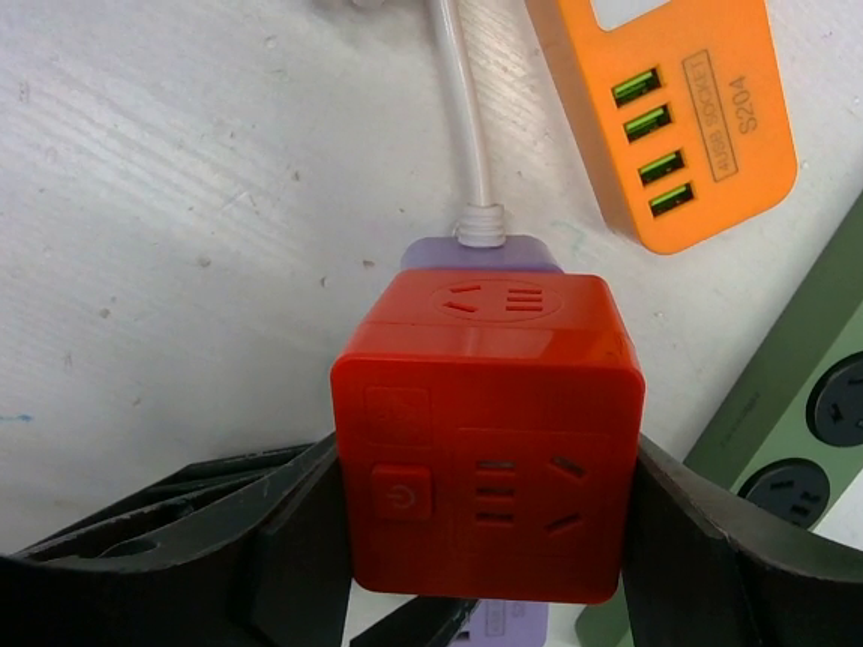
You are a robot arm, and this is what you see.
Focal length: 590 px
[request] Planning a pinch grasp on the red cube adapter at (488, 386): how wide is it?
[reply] I'd estimate 6 cm.
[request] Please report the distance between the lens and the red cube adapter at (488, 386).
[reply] Estimated at 11 cm.
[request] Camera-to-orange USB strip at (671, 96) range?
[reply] That's 15 cm.
